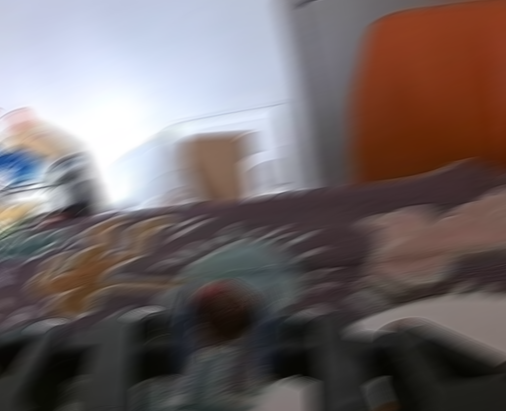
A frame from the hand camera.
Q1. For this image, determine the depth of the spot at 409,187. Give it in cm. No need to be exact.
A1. 43

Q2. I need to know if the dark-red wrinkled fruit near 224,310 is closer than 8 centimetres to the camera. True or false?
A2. False.

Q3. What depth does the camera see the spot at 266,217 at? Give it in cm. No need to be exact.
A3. 44

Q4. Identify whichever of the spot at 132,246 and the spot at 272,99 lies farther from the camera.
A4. spot at 272,99

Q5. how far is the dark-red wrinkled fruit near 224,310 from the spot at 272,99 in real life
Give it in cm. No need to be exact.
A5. 158

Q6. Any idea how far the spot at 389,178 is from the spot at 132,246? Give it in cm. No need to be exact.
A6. 37

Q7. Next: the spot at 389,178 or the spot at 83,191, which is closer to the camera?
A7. spot at 389,178

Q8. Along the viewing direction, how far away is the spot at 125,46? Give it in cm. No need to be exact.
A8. 164

